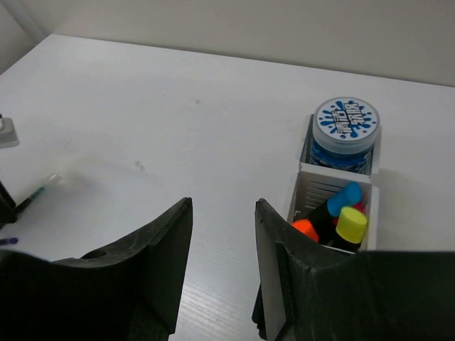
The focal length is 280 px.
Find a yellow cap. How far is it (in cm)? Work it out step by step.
Pixel: (352, 222)
Edges: (339, 220), (365, 229)
Apparent size = √((365 − 339)² + (229 − 220)²) = 28 px
Real size ≈ 2.5 cm
Distance = focal length × real size ÷ apparent size = 280 × 2.5 ÷ 28 = 25.0 cm
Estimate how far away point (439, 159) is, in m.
0.39
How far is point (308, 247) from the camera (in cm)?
8.3
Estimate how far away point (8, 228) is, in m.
0.44
